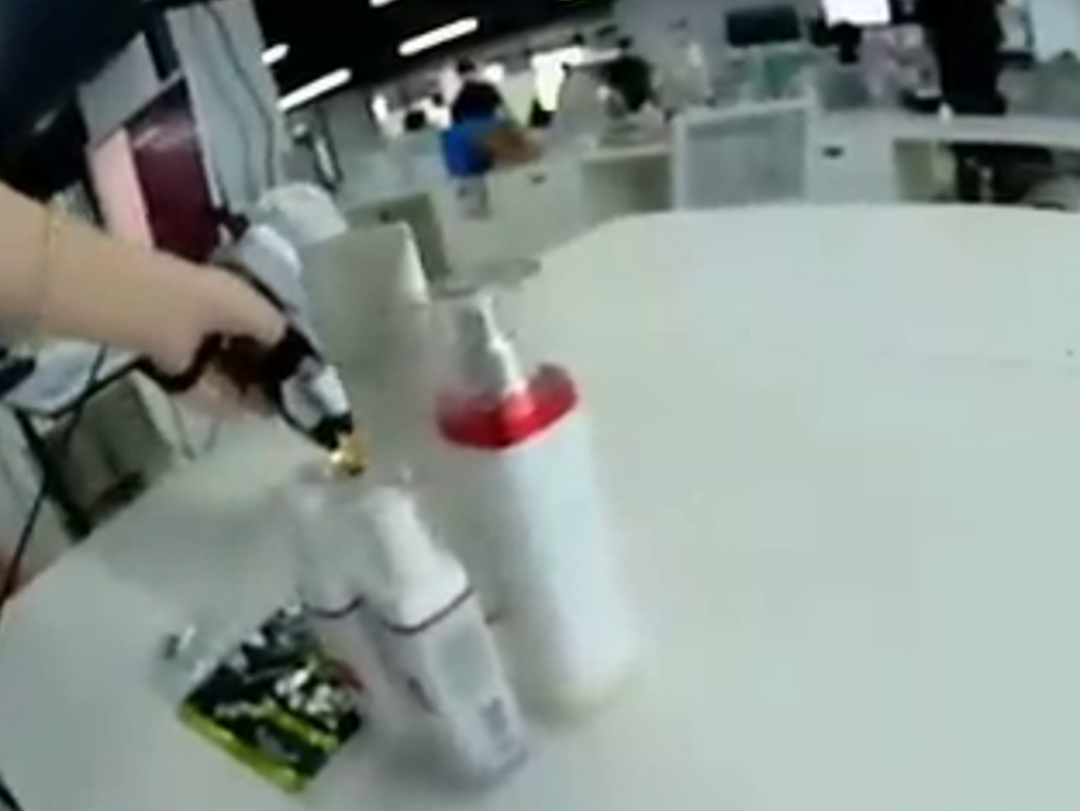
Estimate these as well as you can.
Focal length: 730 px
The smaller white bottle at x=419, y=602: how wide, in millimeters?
roughly 35 mm

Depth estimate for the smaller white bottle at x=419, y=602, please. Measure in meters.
roughly 0.209 m

